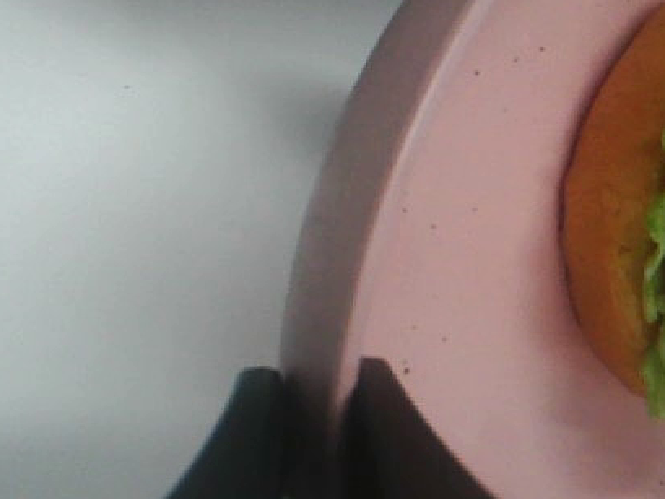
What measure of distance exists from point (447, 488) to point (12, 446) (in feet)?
0.58

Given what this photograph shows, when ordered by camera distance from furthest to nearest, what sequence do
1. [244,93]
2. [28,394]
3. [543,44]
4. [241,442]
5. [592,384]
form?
[244,93] → [28,394] → [592,384] → [543,44] → [241,442]

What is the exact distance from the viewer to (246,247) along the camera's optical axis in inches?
10.75

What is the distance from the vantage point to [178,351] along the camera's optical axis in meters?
0.26

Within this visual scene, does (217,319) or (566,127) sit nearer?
(566,127)

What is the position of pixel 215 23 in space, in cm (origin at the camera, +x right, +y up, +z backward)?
(-3.8, 7.3, -25.7)

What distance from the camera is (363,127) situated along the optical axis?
0.11 meters

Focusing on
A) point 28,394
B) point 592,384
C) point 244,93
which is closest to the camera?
point 592,384

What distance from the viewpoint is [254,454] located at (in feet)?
0.30

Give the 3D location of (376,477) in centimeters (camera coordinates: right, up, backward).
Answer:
(0.5, -2.4, -8.7)

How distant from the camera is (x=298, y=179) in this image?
285 mm

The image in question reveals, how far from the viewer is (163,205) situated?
250mm

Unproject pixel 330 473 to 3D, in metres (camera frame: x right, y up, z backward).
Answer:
(0.000, -0.025, -0.091)

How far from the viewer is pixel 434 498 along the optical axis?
0.270 feet

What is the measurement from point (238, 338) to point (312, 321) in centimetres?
17.3

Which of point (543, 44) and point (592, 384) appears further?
point (592, 384)

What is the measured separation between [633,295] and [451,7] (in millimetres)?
80

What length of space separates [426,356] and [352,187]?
0.176 feet

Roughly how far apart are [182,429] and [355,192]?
0.599ft

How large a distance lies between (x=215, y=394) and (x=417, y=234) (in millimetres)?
152

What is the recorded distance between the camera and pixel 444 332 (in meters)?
0.15

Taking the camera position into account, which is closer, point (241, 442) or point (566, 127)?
point (241, 442)

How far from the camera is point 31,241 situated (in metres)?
0.22
